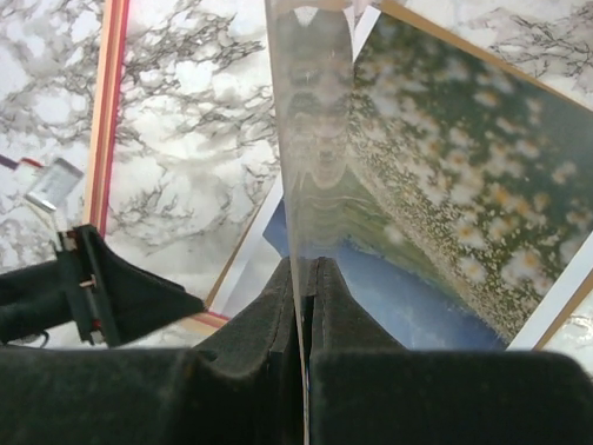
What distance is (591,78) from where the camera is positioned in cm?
36.1

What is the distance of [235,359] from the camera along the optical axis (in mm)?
72

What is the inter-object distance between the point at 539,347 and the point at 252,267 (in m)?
0.299

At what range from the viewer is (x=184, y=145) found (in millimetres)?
567

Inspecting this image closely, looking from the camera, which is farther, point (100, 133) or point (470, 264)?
point (100, 133)

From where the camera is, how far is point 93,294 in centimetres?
38.7

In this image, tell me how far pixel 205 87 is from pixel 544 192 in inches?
15.15

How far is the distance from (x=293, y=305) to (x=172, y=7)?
22.16 inches

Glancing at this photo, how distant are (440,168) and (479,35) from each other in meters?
0.125

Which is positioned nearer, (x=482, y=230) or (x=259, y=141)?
(x=482, y=230)

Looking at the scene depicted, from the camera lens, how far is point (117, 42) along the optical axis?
607 millimetres

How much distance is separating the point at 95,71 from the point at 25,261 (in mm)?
309

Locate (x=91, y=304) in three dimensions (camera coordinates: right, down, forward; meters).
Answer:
(-0.167, 0.066, 0.390)

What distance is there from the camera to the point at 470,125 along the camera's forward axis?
405 millimetres

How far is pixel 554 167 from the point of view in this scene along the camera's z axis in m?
0.376

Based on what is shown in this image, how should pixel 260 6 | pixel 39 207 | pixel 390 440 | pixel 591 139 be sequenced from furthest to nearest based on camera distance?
pixel 260 6, pixel 39 207, pixel 591 139, pixel 390 440

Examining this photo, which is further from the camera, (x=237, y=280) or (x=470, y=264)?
(x=237, y=280)

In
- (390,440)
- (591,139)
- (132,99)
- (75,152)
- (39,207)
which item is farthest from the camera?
(75,152)

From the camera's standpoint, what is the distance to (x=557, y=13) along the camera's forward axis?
1.213ft

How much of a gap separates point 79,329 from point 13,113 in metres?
0.479

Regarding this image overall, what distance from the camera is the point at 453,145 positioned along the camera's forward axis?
414mm

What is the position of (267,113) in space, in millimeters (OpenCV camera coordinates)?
(-31, -120, 509)

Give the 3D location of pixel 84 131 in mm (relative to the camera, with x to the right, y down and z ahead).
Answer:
(-290, -125, 648)
